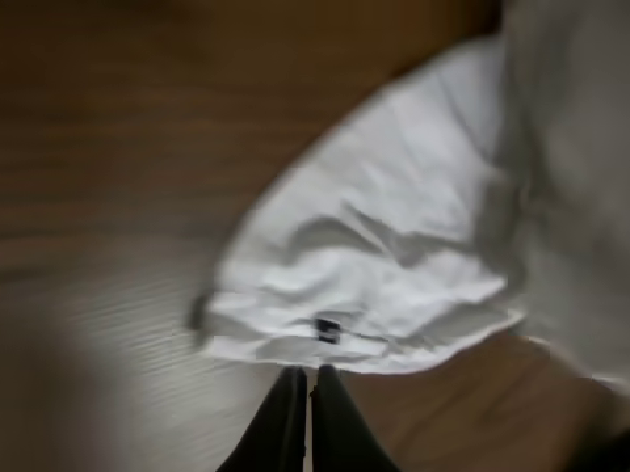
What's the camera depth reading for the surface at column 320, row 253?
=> around 0.250 metres
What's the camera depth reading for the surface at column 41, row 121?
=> around 0.168 metres
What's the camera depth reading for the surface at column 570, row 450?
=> around 0.485 metres
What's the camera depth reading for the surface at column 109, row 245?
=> around 0.195 metres
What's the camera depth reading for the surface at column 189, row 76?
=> around 0.190 metres
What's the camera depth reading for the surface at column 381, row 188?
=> around 0.256 metres
